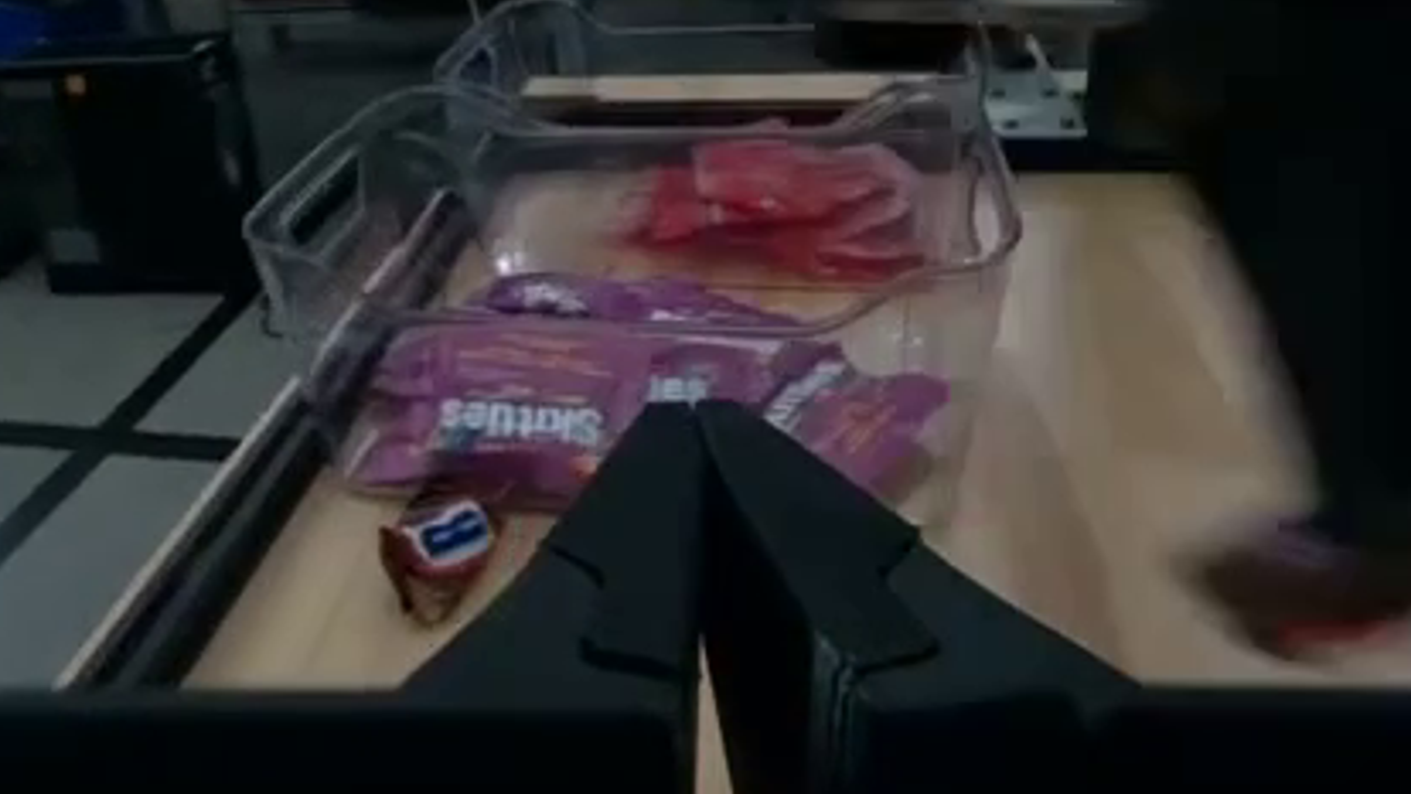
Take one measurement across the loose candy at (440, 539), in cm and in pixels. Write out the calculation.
Physical size ≈ 3.2 cm
Endpoints: (409, 508), (479, 578)
Size in the image = sqrt((479 - 409)^2 + (578 - 508)^2) = 99 px
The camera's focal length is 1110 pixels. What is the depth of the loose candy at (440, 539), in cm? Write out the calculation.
Depth = focal length * physical size / size in the image = 1110 * 3.2 / 99 = 35.9 cm
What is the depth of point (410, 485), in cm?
39.3
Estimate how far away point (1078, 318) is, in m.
0.478
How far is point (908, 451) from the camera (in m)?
0.391
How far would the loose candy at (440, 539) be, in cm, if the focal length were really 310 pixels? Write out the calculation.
Depth = focal length * physical size / size in the image = 310 * 3.2 / 99 = 10.0 cm
